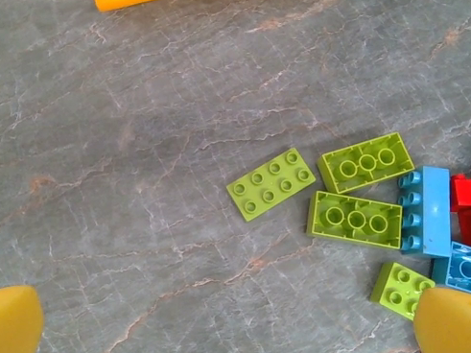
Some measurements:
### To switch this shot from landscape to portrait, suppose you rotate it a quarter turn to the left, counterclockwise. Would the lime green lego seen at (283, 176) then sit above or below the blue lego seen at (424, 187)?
below

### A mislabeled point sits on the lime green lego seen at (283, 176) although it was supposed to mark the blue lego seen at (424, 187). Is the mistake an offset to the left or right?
left

